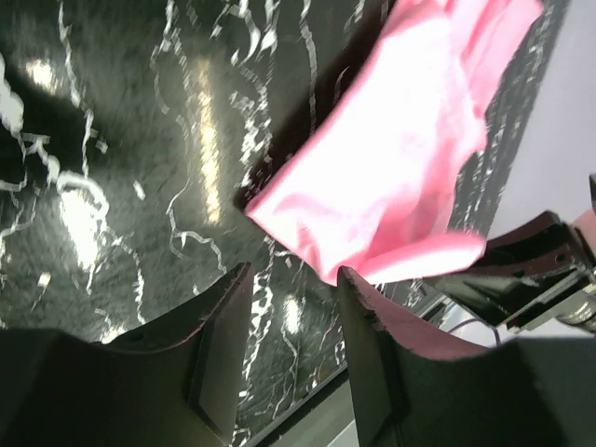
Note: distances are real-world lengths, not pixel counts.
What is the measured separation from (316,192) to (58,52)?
15.5cm

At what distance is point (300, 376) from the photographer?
0.388 m

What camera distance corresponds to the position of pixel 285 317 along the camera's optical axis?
0.323m

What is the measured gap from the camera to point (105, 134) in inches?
6.36

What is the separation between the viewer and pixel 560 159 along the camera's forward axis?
2.064 ft

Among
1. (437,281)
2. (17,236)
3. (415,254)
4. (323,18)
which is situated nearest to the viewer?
(17,236)

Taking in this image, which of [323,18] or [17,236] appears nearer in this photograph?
[17,236]

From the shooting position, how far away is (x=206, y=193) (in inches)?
8.33

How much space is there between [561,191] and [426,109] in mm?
520

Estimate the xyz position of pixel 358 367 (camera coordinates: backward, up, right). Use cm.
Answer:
(-11.0, -4.3, 1.8)

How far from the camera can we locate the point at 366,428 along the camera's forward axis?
3.81 inches

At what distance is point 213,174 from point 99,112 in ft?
0.225

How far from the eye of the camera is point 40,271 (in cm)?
16.5

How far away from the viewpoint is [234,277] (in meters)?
0.122

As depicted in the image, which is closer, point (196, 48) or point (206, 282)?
point (196, 48)

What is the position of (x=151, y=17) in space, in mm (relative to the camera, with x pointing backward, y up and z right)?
(-156, 91, -64)

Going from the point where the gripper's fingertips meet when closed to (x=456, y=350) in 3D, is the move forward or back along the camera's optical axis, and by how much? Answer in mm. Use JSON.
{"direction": "back", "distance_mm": 85}

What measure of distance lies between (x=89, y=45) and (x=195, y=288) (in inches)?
5.72

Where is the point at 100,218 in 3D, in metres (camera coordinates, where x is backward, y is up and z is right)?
(-0.175, 0.004, -0.096)

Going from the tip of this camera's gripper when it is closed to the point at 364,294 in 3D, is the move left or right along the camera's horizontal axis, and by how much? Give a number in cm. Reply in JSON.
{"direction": "right", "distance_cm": 2.1}

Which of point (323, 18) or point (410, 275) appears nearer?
point (323, 18)

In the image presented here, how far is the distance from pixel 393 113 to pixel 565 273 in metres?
0.185

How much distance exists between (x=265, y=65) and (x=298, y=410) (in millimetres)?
377

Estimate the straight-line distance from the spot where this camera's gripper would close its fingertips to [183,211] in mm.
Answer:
90

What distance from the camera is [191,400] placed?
0.233ft

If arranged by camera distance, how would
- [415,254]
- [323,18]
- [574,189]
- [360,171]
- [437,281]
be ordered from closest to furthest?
[323,18]
[360,171]
[415,254]
[437,281]
[574,189]

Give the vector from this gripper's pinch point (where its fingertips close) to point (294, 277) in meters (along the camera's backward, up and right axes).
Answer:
(-0.158, -0.023, -0.002)
